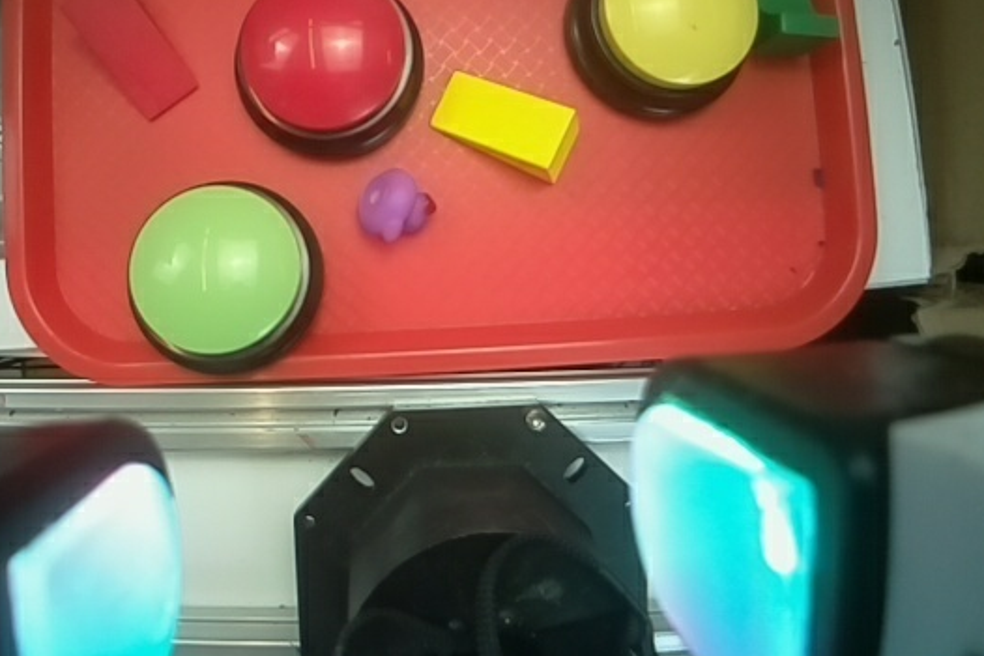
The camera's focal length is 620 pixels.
Input: Does a 2 cm opening suffice to grasp the yellow wedge near <502, 126> across its width?
Output: no
Input: Does a 20 cm opening suffice to grasp the green button near <216, 271> across its width?
Output: yes
Input: Which of the red wedge near <130, 47> or the green button near <216, 271> is the shorter distance from the camera?
Output: green button
Input: Longest side of the yellow wedge near <502, 126> — how long? [cm] Number only.
Output: 6.5
Input: Depth estimate for the red button near <330, 55>, please. [cm] Number only.
Output: 25.7
Input: What is the true 3D distance from the yellow wedge near <502, 126> to the red wedge near <130, 47>? [cm] Number only.
Output: 18.1
Input: Kindly provide the distance between the yellow button near <678, 8> and the red button near <330, 55>. [cm] Number only.
Output: 15.2
